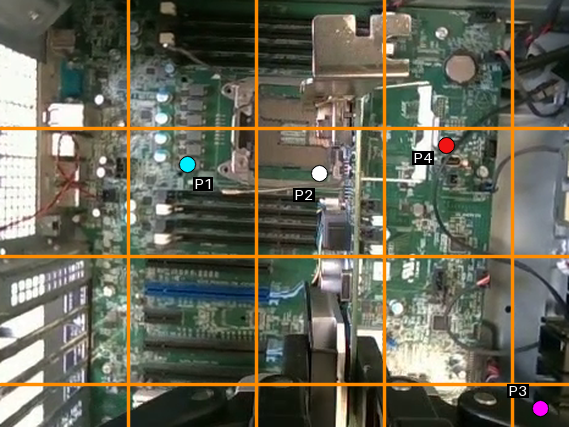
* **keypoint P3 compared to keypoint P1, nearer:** keypoint P3
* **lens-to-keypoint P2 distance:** 338 millimeters
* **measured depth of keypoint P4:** 332 millimeters
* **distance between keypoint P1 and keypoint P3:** 281 millimeters
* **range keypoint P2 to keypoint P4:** 90 millimeters
